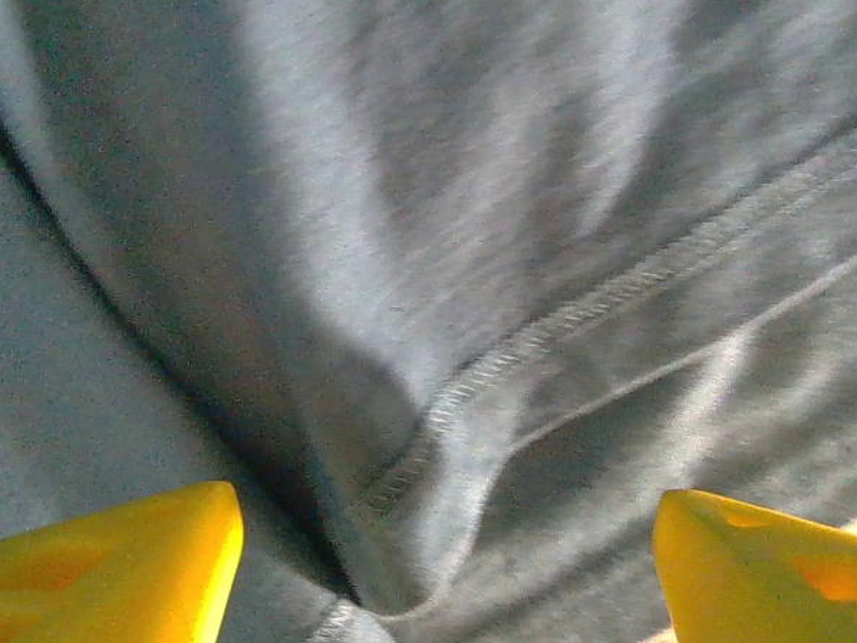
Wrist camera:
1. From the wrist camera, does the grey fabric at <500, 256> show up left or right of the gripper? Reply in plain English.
Right, no doubt.
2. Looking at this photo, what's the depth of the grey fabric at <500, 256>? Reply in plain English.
Its depth is about 0.109 m.
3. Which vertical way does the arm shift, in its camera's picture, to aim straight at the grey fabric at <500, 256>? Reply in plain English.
Direction: up.
